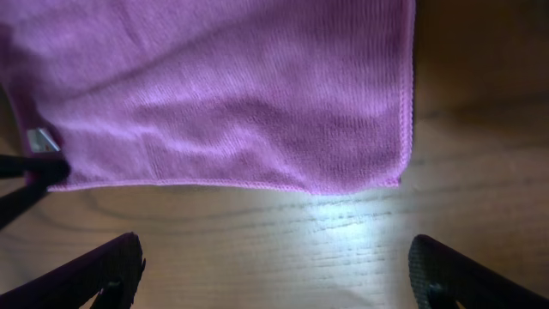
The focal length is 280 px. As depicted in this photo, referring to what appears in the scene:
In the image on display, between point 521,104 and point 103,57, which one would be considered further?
point 103,57

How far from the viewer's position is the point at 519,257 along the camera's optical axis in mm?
134

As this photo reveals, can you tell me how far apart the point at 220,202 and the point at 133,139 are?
79 mm

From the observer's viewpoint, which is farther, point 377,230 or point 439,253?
point 377,230

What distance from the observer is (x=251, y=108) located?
0.525ft

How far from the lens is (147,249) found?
236mm

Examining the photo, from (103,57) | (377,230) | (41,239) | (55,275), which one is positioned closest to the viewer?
(55,275)

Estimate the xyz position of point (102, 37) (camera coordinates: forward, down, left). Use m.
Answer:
(0.184, -0.078, 0.113)

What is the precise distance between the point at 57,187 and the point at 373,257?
0.839 ft

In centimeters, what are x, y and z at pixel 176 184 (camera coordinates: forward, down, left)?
(19.9, 2.2, 6.9)

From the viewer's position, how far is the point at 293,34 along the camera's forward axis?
14.0 cm

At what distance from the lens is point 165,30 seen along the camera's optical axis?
166 mm

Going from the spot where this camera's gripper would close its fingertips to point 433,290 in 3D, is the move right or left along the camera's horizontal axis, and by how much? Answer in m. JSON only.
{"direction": "right", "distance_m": 0.049}

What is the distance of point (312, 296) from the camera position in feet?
0.612

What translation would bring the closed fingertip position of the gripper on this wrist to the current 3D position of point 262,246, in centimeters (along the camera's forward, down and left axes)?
(9.5, 2.9, 0.7)

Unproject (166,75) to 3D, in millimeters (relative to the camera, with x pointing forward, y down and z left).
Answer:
(175, -49, 66)

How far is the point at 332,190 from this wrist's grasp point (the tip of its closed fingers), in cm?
7.1

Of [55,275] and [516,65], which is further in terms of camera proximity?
[516,65]

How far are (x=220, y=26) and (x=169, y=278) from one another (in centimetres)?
20.5

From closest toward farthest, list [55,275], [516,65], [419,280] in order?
[55,275], [419,280], [516,65]

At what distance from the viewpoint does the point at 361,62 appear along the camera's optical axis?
0.434ft

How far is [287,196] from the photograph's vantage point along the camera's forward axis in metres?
0.170

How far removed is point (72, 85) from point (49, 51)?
0.099 ft

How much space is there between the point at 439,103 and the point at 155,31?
0.162 m

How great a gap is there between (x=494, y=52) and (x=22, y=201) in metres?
0.309

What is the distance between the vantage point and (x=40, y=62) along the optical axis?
21.3 centimetres

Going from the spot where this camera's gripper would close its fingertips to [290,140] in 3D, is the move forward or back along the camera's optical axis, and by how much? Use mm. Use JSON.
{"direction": "forward", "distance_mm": 62}
